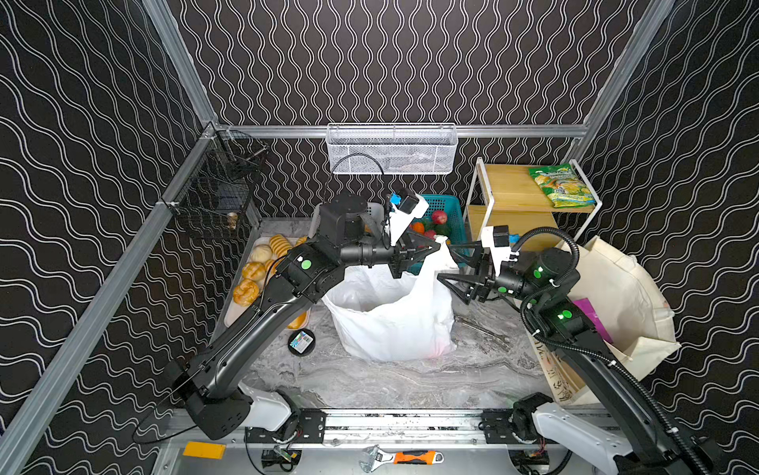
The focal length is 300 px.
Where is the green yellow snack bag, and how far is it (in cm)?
(564, 189), 80.1 cm
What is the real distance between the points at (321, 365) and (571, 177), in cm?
89.4
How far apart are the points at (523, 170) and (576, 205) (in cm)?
18.5
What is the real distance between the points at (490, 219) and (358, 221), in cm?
51.6
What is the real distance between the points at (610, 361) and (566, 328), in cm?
7.2
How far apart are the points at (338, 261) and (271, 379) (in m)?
0.569
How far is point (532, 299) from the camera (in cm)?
55.6
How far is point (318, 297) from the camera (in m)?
0.466
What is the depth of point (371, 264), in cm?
51.7
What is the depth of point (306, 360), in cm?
87.0
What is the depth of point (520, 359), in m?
0.872
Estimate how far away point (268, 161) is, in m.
1.067
